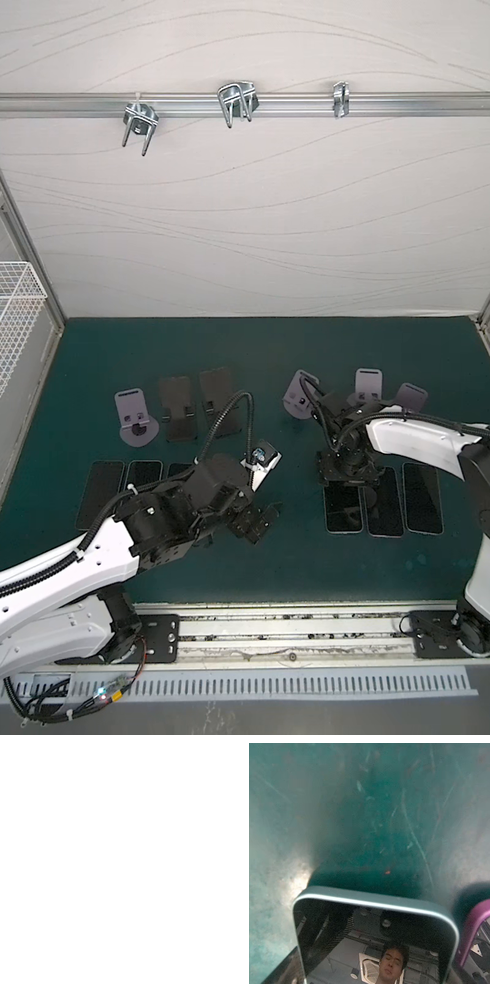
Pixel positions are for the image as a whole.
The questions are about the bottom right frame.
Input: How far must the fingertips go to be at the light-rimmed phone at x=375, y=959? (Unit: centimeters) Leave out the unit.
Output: 2.1
